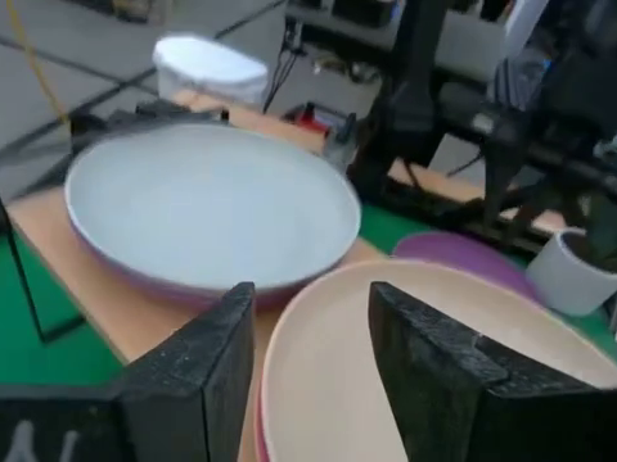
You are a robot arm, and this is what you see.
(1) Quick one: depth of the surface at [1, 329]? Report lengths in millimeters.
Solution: 352 mm
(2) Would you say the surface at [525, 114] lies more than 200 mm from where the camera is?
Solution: Yep
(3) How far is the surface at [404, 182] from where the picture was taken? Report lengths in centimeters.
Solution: 67.8 cm
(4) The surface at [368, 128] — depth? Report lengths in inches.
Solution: 23.6 in
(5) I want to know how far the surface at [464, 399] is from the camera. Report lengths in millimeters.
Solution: 64 mm
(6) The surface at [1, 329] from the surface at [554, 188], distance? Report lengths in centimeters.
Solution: 48.1 cm
